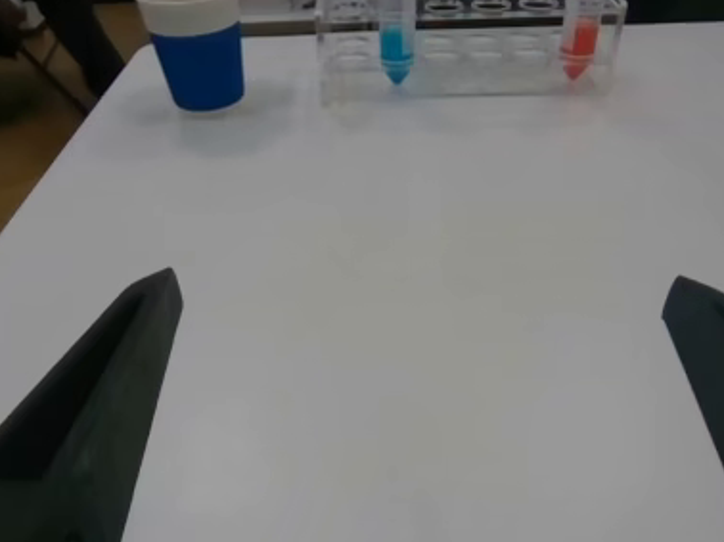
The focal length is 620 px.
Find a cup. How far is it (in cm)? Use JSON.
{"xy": [190, 2], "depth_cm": 43.2}
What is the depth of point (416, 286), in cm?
34.3
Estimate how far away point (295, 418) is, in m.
0.28
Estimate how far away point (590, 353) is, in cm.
30.4
